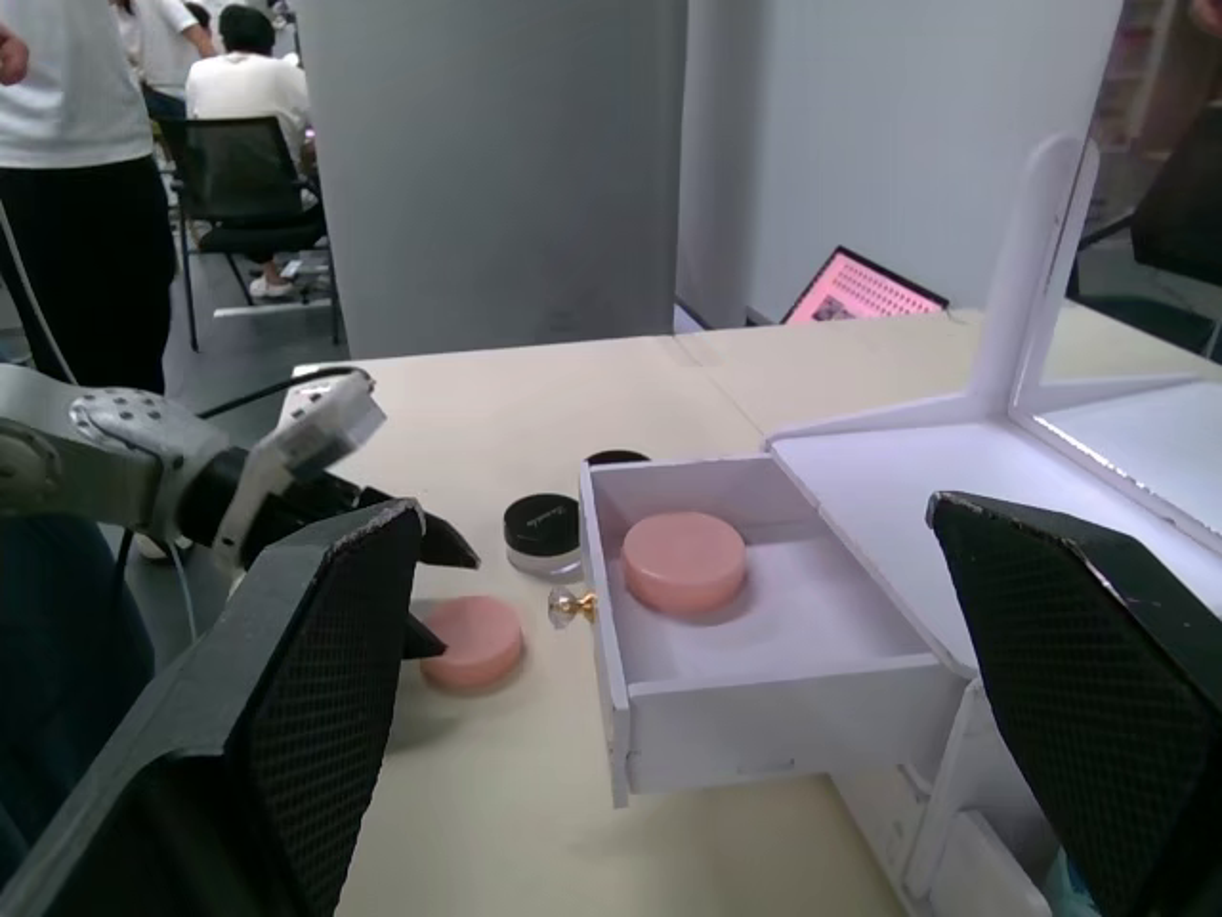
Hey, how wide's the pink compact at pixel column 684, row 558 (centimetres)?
4.9cm, roughly.
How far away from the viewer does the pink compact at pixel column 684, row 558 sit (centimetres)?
The depth is 31.3cm.
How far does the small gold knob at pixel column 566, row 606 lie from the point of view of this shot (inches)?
Looks like 11.4in.
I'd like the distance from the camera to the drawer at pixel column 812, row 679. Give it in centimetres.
I'd estimate 21.8cm.
